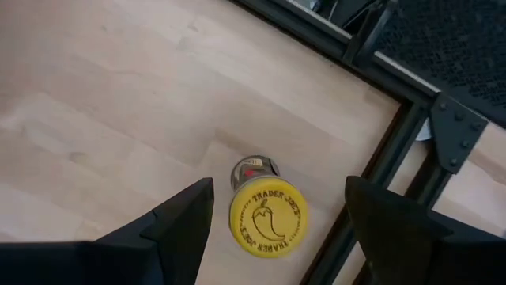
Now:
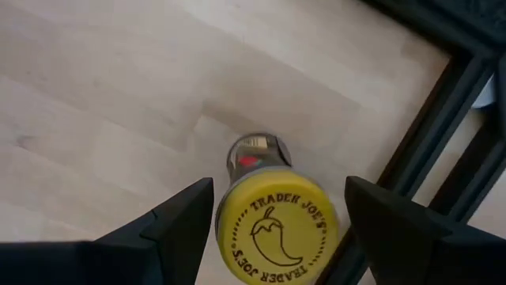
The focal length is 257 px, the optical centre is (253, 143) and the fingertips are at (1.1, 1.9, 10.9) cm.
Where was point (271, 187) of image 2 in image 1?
[265, 187]
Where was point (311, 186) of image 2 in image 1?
[290, 187]
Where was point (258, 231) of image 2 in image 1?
[257, 215]
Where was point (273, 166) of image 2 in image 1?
[267, 175]
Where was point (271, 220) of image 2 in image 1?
[265, 208]
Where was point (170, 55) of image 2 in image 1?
[191, 95]
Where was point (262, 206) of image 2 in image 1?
[259, 198]
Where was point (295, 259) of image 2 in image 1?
[280, 236]
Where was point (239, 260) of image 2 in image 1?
[244, 235]
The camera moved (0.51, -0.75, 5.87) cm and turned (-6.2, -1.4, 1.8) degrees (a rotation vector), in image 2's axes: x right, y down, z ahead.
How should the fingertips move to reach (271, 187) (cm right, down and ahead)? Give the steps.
Match in image 1: (265, 187)
Lens distortion: small
Without the rotation = (265, 187) rotated by (6.2, 1.4, -1.8) degrees = (272, 158)
Shift in y = 158 - 187 = -29 px
Pixels from centre = 158 - 143 = 15 px
Depth = (focal length * move down - pixels from centre * move ahead) / shift = (257 * (-0.75) - 15 * 5.87) / (-29) = (-192.75 - 88.05) / (-29) = -280.8 / (-29) = 9.7 cm
Right of the camera = (x - centre x) * depth / focal length = (271 - 253) * 9.7 / 257 = 0.7 cm
Down from the camera = (y - centre y) * depth / focal length = (187 - 143) * 9.7 / 257 = 1.7 cm
Offset = (right, down, depth) - fingertips = (0.7, 1.7, 9.7) - (1.1, 1.9, 10.9) = (-0.4, -0.2, -1.2) cm
Between the fingers? yes
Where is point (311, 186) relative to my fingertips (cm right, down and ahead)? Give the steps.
Match in image 1: (290, 187)
Lens distortion: small
Without the rotation = (290, 187) rotated by (6.2, 1.4, -1.8) degrees = (297, 158)
Shift in y = 158 - 186 = -28 px
Pixels from centre = 158 - 143 = 15 px
Depth = (focal length * move down - pixels from centre * move ahead) / shift = (257 * (-0.75) - 15 * 5.87) / (-28) = (-192.75 - 88.05) / (-28) = -280.8 / (-28) = 10.0 cm
Right of the camera = (x - centre x) * depth / focal length = (311 - 253) * 10.0 / 257 = 2.3 cm
Down from the camera = (y - centre y) * depth / focal length = (186 - 143) * 10.0 / 257 = 1.7 cm
Offset = (right, down, depth) - fingertips = (2.3, 1.7, 10.0) - (1.1, 1.9, 10.9) = (1.2, -0.2, -0.9) cm
Between the fingers? yes
